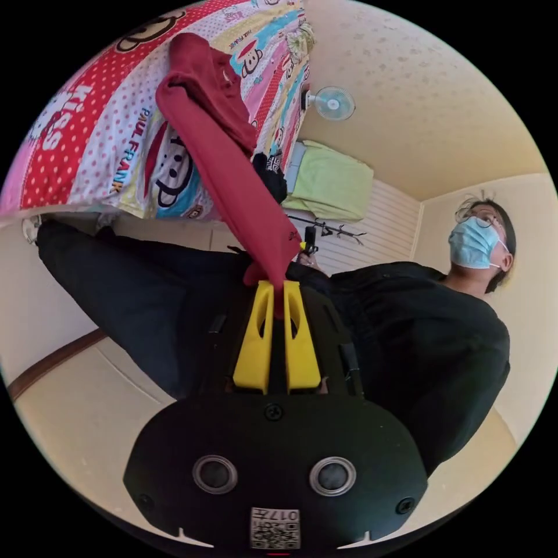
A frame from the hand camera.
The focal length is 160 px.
Input: How far into the scene is point (411, 175), counting from the camera? (Unit: feet)
Output: 5.8
Input: Which has the larger distance to the camera, point (333, 175) or point (343, 250)?
Output: point (343, 250)
Input: What is the distance between the camera and point (392, 219)? (Unit: feet)
Output: 8.0
